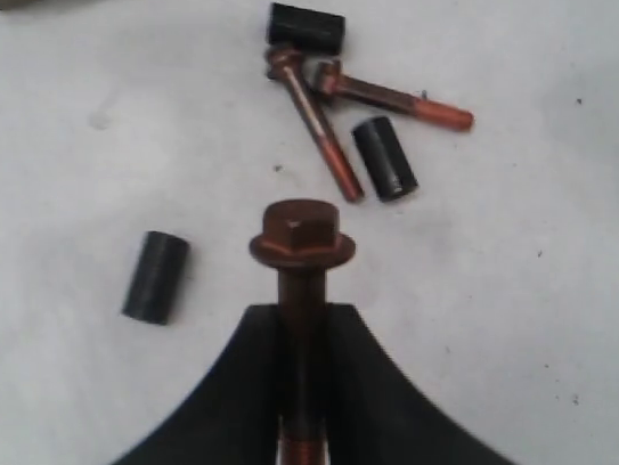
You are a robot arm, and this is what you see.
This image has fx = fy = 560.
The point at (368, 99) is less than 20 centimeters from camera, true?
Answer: no
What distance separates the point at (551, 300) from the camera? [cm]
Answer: about 27.0 centimeters
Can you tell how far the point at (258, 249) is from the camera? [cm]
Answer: about 10.2 centimeters
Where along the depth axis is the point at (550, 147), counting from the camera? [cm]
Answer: about 28.9 centimeters
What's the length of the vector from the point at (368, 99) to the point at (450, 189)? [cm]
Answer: about 5.9 centimeters
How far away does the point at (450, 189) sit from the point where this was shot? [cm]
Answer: about 27.5 centimeters
